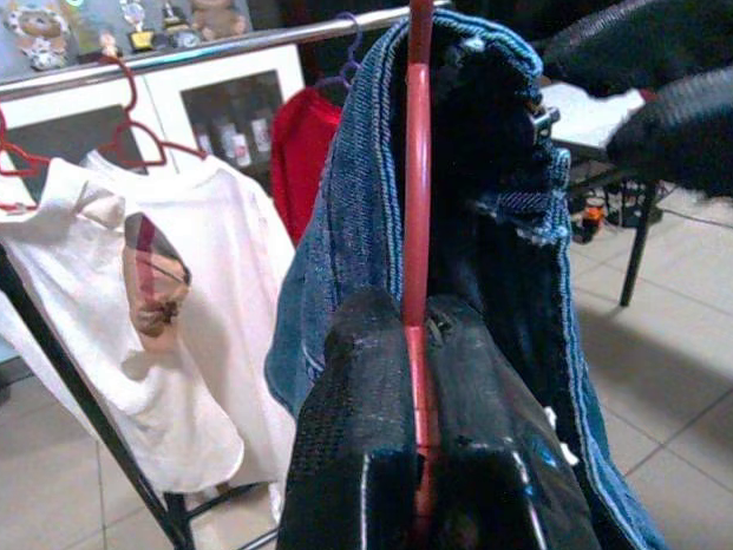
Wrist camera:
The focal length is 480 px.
### is the spot at 56,175 further away than 400mm from cam
yes

### Say which is more distant from the camera: the spot at 247,391 or the spot at 387,40.
the spot at 247,391

### Looking at this photo, what's the depth of the spot at 379,399?
61mm

### In this picture, how far from the camera is the spot at 387,251?
107mm

### How far is the spot at 456,21 from where the picture was taken?
107mm

### How long would a straight line from the spot at 456,21 to the spot at 387,40 be?
18mm

